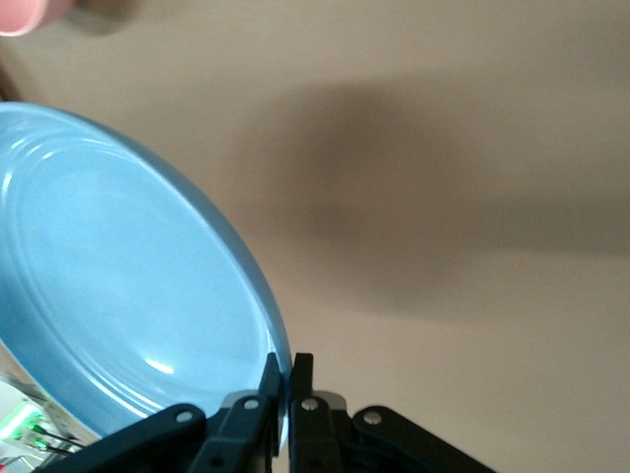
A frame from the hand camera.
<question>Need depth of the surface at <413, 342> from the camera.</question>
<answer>37 cm.</answer>
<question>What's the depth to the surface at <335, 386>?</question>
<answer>Its depth is about 46 cm.</answer>
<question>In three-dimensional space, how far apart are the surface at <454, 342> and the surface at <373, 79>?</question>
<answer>About 24 cm.</answer>
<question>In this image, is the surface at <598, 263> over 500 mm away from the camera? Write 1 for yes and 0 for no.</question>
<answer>0</answer>
